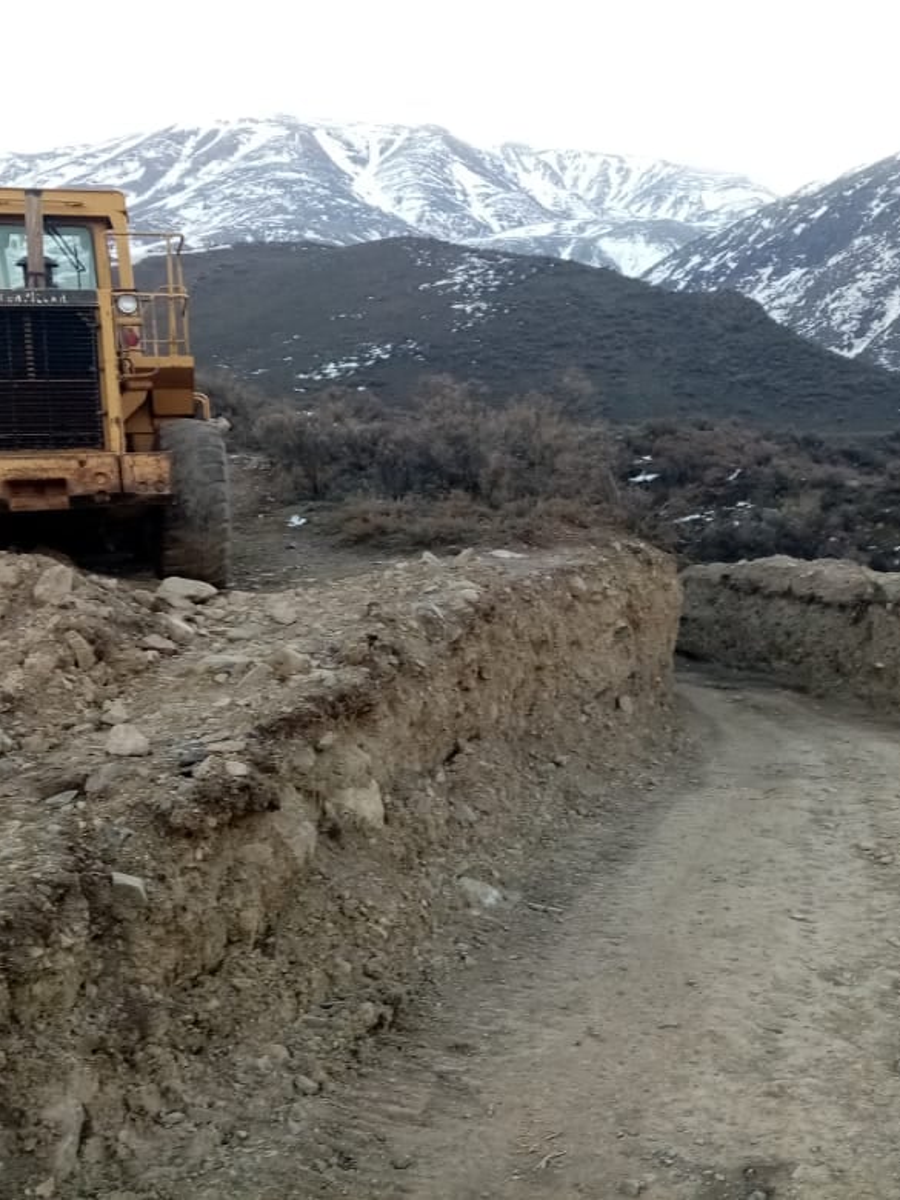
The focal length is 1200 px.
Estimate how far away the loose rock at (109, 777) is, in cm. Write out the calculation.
Opposite edges: (87, 796), (127, 764)
Real span ≈ 21.9 cm
Span in pixels = √((127 - 87)² + (796 - 764)²) = 51 px
Distance from the camera = focal length × real span / span in pixels = 1200 × 21.9 / 51 = 515.3 cm
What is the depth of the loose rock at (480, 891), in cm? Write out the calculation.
Opposite edges: (456, 882), (500, 904)
Real span ≈ 27.6 cm
Span in pixels = √((500 - 456)² + (904 - 882)²) = 49 px
Distance from the camera = focal length × real span / span in pixels = 1200 × 27.6 / 49 = 675.9 cm
